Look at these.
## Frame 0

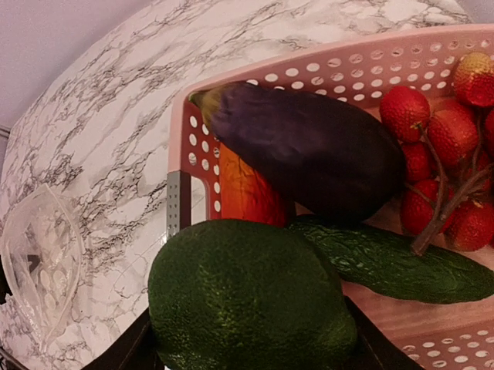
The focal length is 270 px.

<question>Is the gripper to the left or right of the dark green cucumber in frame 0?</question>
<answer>left</answer>
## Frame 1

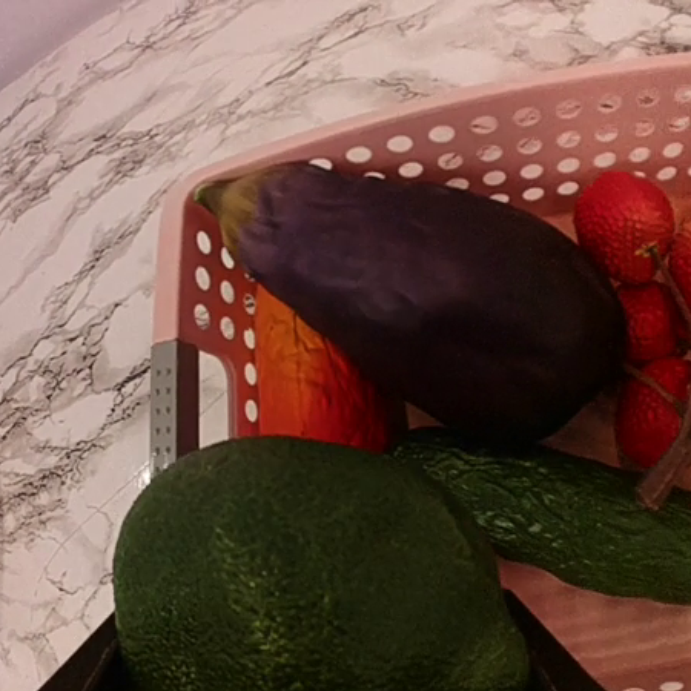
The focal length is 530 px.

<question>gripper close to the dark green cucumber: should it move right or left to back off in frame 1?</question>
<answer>left</answer>
